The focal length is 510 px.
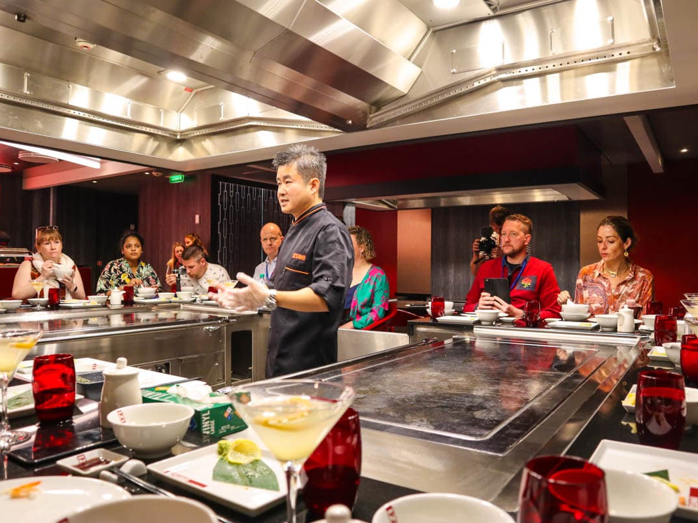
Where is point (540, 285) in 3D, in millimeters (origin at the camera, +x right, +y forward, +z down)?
(1340, 3575, 167)

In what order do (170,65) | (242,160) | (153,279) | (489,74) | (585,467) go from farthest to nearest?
(242,160)
(153,279)
(489,74)
(170,65)
(585,467)

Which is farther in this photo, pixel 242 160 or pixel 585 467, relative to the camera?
pixel 242 160

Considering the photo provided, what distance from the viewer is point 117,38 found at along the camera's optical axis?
9.38 feet

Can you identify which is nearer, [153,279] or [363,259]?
[363,259]

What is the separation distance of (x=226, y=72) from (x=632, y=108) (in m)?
3.17

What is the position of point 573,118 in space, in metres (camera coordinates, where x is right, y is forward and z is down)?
(1.94, 4.40, -1.23)

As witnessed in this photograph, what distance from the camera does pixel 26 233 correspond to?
1082 centimetres

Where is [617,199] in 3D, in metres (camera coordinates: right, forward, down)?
(4.07, 7.71, -0.94)

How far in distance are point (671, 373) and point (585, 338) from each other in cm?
147

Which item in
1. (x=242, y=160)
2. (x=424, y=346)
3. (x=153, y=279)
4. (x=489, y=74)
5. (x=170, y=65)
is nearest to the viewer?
(x=424, y=346)

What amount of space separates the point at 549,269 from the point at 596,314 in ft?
1.52

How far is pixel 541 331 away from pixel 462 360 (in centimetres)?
80

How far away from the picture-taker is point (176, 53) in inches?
120

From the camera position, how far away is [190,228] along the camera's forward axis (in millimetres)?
8491

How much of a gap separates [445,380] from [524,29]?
3.40 meters

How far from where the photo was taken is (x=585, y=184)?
17.3ft

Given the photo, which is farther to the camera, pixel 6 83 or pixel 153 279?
pixel 153 279

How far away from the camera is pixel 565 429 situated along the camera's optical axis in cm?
111

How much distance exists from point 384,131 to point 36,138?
3511mm

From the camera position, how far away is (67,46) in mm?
5009

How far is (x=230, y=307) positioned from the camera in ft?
7.07

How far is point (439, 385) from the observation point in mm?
1552
